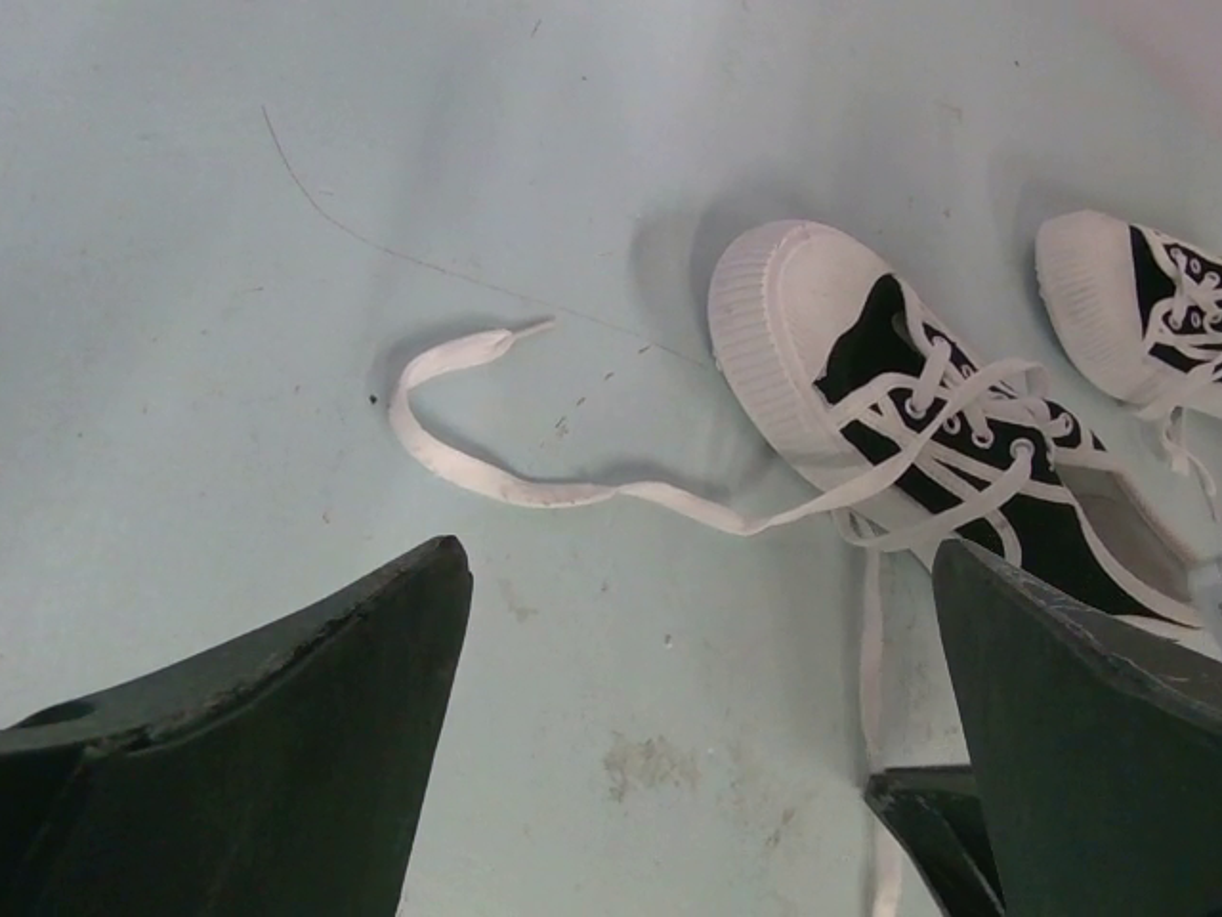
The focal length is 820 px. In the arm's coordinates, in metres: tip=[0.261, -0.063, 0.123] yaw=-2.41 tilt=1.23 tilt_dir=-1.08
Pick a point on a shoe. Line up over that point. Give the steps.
Shoe: pixel (1192, 329)
Spot straight below the gripper: (476, 610)
Gap right in the picture ≈ 0.375 m
Gap up in the picture ≈ 0.167 m
Picture right, in the arm's axes = (cos(yaw), sin(yaw)) = (cos(-2.41), sin(-2.41)) = (-0.744, -0.668)
Picture up, in the arm's axes = (-sin(yaw), cos(yaw)) = (0.668, -0.744)
Move = gap right × picture right + gap up × picture up = 0.375 × (-0.744, -0.668) + 0.167 × (0.668, -0.744) = (-0.167, -0.375) m
New position = tip + move = (0.261, -0.063) + (-0.167, -0.375) = (0.094, -0.438) m
Length of the move = √((-0.167)² + (-0.375)²) = 0.411 m
Lined up before moving (within 0.02 m)? 0.411 ≥ 0.02, so no
